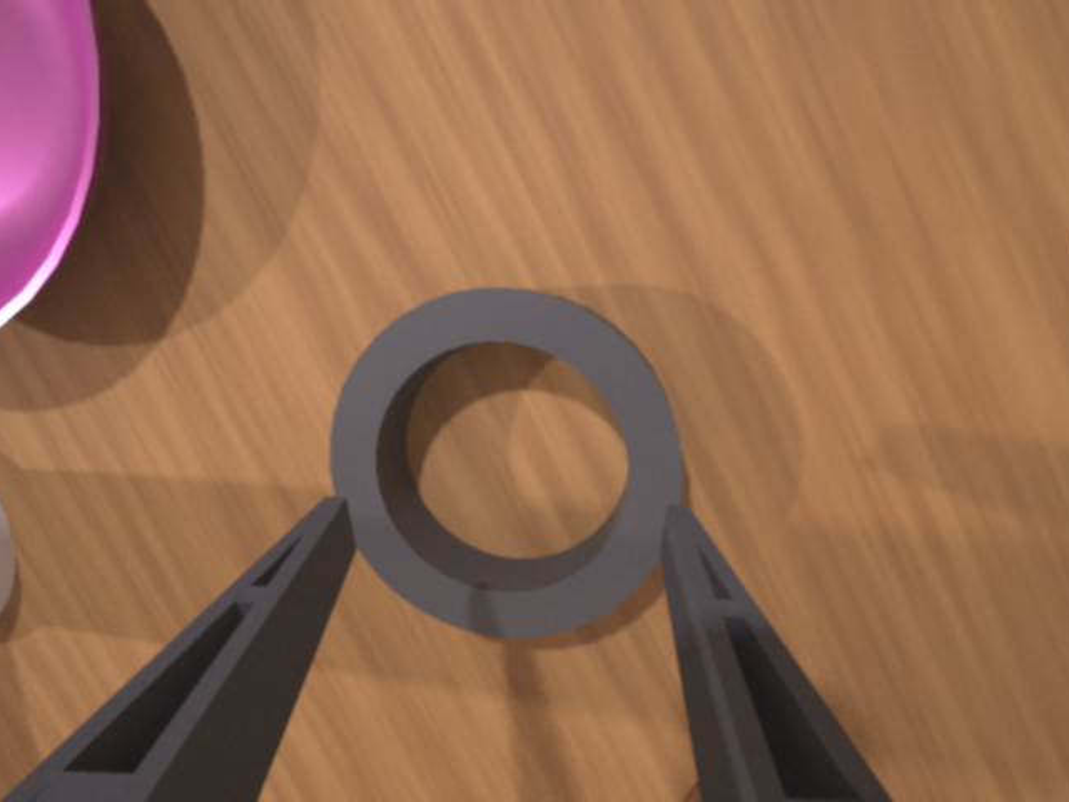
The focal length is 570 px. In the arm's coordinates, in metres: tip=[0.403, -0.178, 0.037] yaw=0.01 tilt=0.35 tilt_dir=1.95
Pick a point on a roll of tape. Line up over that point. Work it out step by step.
Roll of tape: pixel (440, 555)
Spot straight below the gripper: (558, 439)
Error right in the image ≈ -0.035 m
Error up in the image ≈ -0.037 m
Image right, in the arm's axes = (cos(yaw), sin(yaw)) = (cos(0.01), sin(0.01)) = (1.000, 0.010)
Image up, in the arm's axes = (-sin(yaw), cos(yaw)) = (-0.010, 1.000)
Move = error right × image right + error up × image up = -0.035 × (1.000, 0.010) + (-0.037) × (-0.010, 1.000) = (-0.035, -0.037) m
Goal = tip + move = (0.403, -0.178) + (-0.035, -0.037) = (0.368, -0.215) m
Distance to move = √((-0.035)² + (-0.037)²) = 0.051 m
Lined up before moving (within 0.02 m)? 0.051 ≥ 0.02, so no
